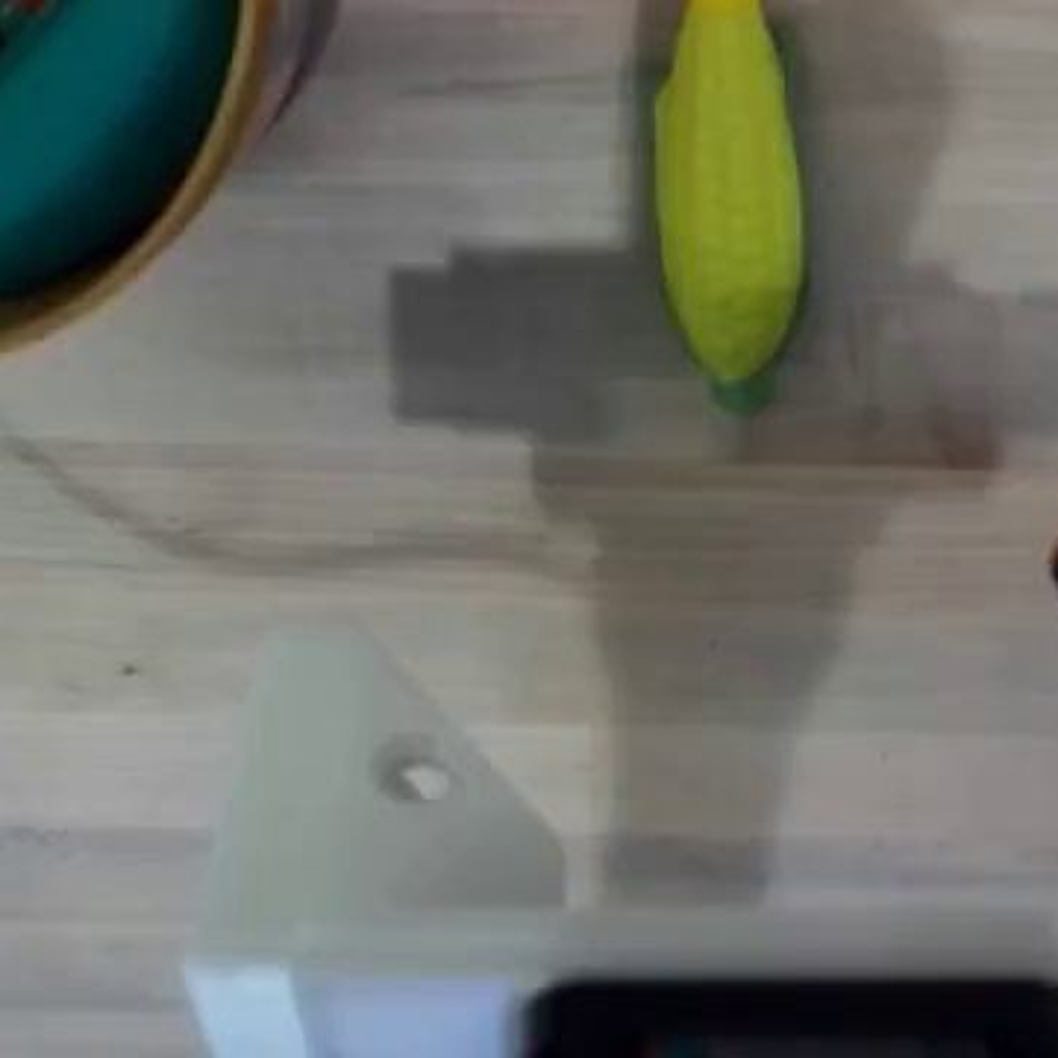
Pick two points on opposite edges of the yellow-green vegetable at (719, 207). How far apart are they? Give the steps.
Actual size ≈ 3.3 cm
Opposite edges: (657, 212), (804, 202)
Size in the image = √((804 − 657)² + (212 − 202)²) = 147 px
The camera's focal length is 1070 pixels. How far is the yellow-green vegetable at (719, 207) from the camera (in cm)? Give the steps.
Distance from the camera = focal length × actual size ÷ size in the image = 1070 × 3.3 ÷ 147 = 24.0 cm
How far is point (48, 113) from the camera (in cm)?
18.4
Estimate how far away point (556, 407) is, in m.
0.293
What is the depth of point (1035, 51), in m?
0.264
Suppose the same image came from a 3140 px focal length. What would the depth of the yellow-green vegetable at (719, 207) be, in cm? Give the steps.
Distance from the camera = focal length × actual size ÷ size in the image = 3140 × 3.3 ÷ 147 = 70.5 cm
